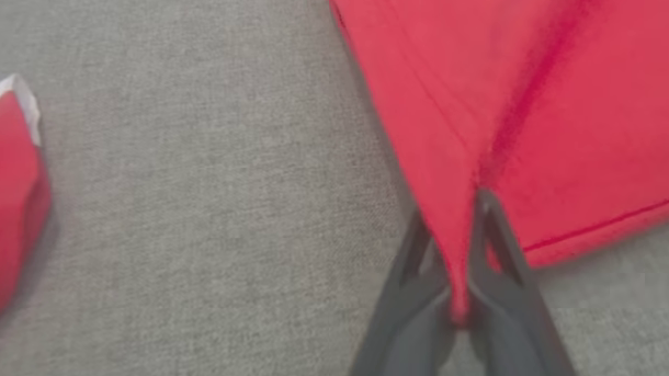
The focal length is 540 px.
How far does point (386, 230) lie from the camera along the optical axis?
14.8 centimetres

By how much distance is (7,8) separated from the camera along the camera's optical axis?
0.779 feet

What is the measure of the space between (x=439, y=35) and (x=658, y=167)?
7.1 centimetres

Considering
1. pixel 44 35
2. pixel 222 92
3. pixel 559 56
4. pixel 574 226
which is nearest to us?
pixel 574 226

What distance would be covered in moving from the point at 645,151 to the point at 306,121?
100 millimetres

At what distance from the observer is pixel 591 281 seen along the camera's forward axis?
130 mm

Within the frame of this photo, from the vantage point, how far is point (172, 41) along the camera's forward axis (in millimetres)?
206

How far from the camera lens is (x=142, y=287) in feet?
0.501

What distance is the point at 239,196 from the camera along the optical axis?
0.162 m

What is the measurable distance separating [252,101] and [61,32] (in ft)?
0.285

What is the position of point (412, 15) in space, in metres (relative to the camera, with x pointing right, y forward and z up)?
(0.023, 0.158, 0.051)

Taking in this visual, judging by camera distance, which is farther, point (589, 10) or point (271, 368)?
point (589, 10)

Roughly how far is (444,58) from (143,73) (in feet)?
0.351

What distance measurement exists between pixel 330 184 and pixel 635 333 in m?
0.089

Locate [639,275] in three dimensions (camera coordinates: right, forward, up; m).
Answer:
(0.077, 0.129, -0.024)

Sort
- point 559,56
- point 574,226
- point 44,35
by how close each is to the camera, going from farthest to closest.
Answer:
point 44,35, point 559,56, point 574,226

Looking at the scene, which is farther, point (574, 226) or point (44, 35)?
point (44, 35)

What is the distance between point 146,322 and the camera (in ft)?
0.484

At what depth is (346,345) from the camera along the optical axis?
0.135 metres

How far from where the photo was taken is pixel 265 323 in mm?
141

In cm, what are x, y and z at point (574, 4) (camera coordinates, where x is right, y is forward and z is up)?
(7.4, 15.5, 5.7)

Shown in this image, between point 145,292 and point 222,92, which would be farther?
point 222,92
